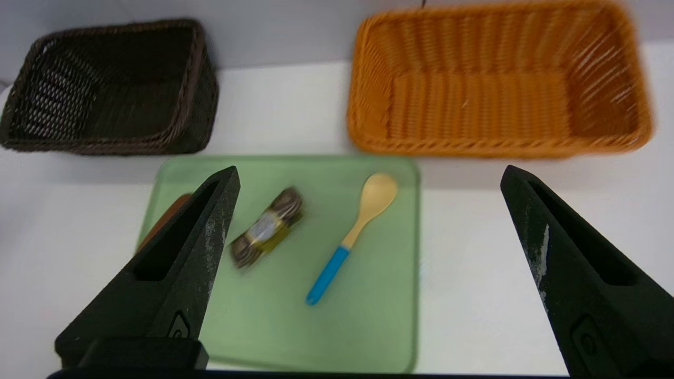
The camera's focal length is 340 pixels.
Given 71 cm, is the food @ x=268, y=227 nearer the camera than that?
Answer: yes
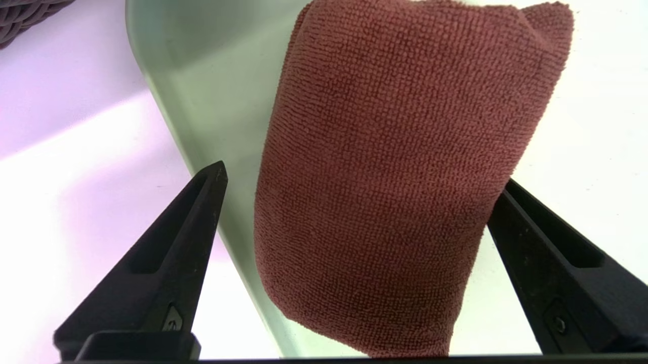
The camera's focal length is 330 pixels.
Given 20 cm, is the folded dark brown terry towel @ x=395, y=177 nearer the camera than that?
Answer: yes
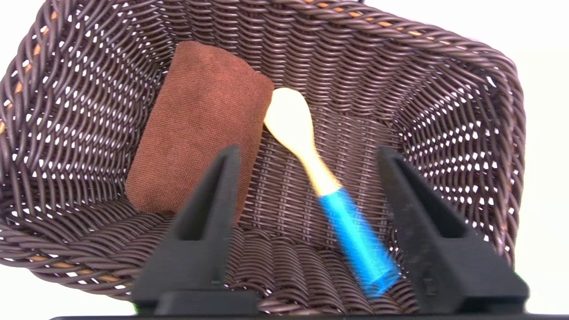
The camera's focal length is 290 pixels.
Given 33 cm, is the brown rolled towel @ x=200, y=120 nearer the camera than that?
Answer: yes
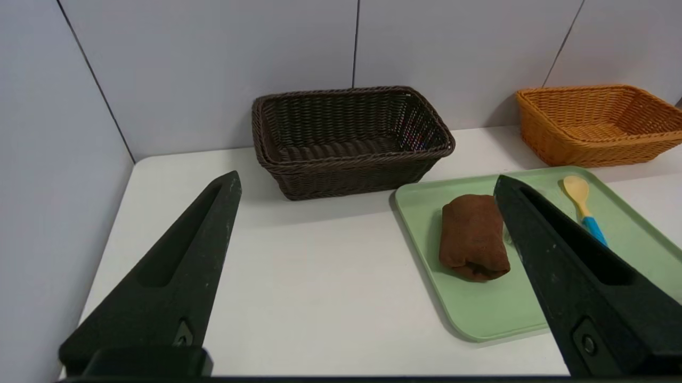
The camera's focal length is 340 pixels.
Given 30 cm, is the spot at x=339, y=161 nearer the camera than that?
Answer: no
